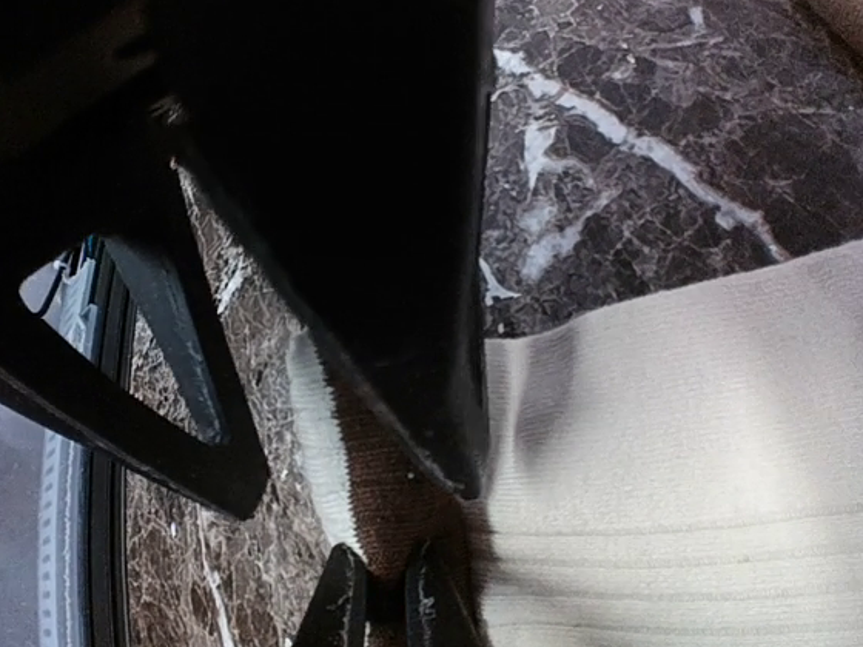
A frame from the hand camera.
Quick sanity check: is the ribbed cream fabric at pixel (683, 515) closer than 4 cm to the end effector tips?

No.

